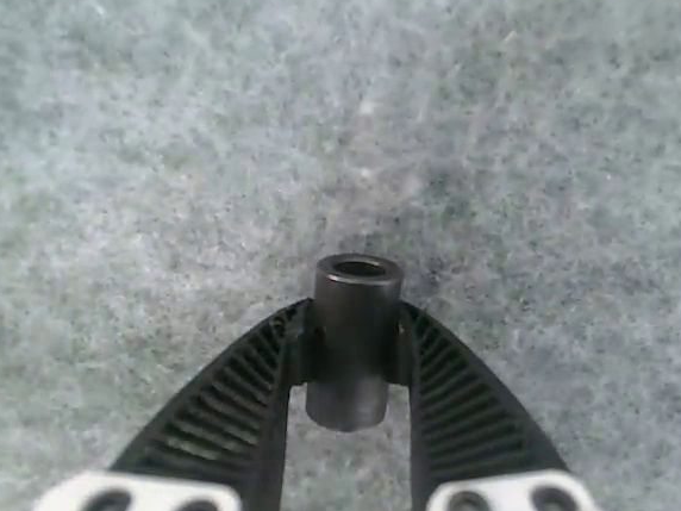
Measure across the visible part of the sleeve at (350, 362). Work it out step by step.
Real size ≈ 3.9 cm
Edge pixels: (349, 431), (353, 254)
Apparent size = √((353 − 349)² + (431 − 254)²) = 177 px
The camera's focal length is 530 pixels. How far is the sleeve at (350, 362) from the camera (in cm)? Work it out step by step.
Depth = focal length × real size ÷ apparent size = 530 × 3.9 ÷ 177 = 11.7 cm
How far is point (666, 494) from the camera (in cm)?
14.1
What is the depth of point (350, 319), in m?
0.11
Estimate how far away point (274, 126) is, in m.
0.13
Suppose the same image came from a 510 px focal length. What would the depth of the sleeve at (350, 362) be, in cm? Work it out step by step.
Depth = focal length × real size ÷ apparent size = 510 × 3.9 ÷ 177 = 11.2 cm
